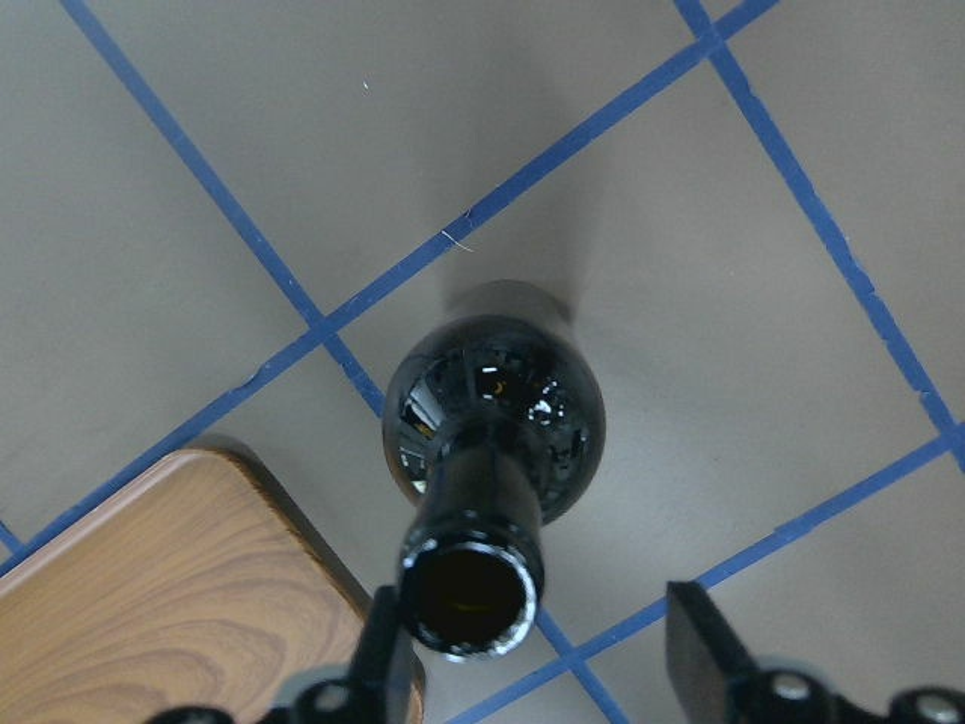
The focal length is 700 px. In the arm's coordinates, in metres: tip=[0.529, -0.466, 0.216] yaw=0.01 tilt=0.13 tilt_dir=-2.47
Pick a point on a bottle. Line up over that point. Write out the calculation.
Bottle: at (493, 429)
Spot straight below the gripper: (543, 524)
Offset right in the picture ≈ -0.013 m
Offset up in the picture ≈ 0.036 m
Picture right, in the arm's axes = (cos(yaw), sin(yaw)) = (cos(0.01), sin(0.01)) = (1.000, 0.010)
Picture up, in the arm's axes = (-sin(yaw), cos(yaw)) = (-0.010, 1.000)
Move = offset right * picture right + offset up * picture up = -0.013 * (1.000, 0.010) + 0.036 * (-0.010, 1.000) = (-0.013, 0.036) m
Target = tip + move = (0.529, -0.466) + (-0.013, 0.036) = (0.516, -0.430) m
Distance to move = sqrt((-0.013)^2 + 0.036^2) = 0.038 m
Lined up already (within 0.02 m)? 0.038 >= 0.02, so no
